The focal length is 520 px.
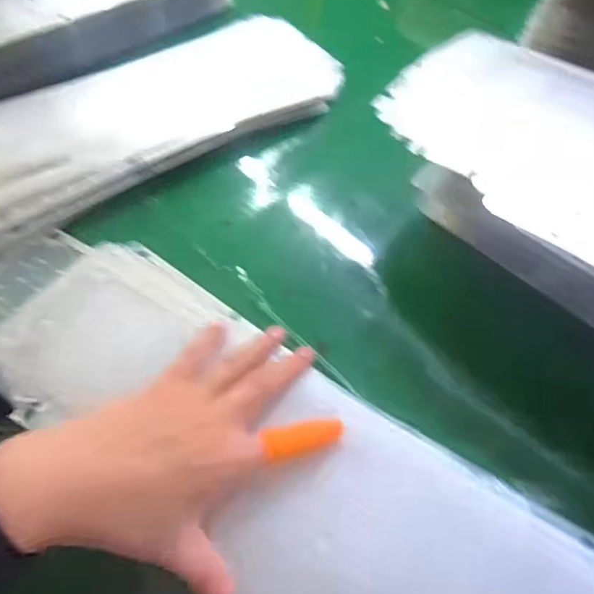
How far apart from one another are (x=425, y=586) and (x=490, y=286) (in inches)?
10.46

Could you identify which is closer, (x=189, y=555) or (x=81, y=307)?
(x=189, y=555)

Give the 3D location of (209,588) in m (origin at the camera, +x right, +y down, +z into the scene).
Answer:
(-0.043, 0.150, 0.320)

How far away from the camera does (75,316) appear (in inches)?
16.07

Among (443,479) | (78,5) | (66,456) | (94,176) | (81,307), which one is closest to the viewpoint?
(66,456)

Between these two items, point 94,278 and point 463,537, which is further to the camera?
point 94,278

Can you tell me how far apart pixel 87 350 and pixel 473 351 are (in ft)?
1.111

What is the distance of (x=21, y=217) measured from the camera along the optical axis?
44.6 centimetres

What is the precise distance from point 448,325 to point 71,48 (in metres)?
0.494

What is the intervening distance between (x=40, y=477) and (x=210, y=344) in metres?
0.123

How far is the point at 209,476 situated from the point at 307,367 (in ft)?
0.301

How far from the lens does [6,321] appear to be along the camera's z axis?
0.431 metres

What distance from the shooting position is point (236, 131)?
486 millimetres

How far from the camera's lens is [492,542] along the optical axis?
1.050 feet

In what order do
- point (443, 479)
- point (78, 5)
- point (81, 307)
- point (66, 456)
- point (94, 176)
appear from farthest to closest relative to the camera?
point (78, 5), point (94, 176), point (81, 307), point (443, 479), point (66, 456)

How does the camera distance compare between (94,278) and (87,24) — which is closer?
(94,278)

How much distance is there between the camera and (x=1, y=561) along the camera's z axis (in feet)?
1.448

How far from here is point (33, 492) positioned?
0.289 m

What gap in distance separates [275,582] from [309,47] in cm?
49.4

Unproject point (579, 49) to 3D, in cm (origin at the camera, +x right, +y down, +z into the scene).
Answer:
(24.8, -21.7, 39.4)

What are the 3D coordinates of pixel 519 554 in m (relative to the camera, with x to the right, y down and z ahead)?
(0.131, 0.144, 0.315)

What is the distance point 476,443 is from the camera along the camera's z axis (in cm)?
51.8

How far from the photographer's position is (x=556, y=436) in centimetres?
46.2
